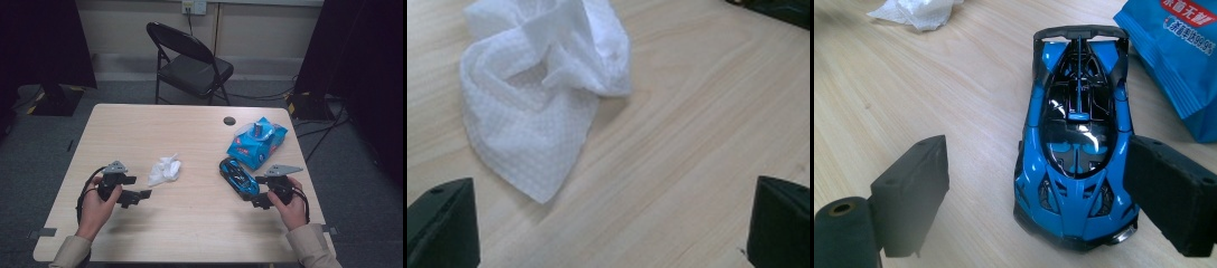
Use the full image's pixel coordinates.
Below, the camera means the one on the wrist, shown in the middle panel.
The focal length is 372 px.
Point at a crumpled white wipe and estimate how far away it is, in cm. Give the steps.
Location: (546, 81)
Edges: (469, 24), (593, 115)
Apparent size = √((593 - 469)² + (115 - 24)²) = 154 px
Actual size ≈ 7.6 cm
Distance from the camera = focal length × actual size / apparent size = 372 × 7.6 / 154 = 18.4 cm
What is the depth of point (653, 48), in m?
0.230
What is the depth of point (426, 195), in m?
0.087
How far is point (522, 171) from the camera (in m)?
0.155
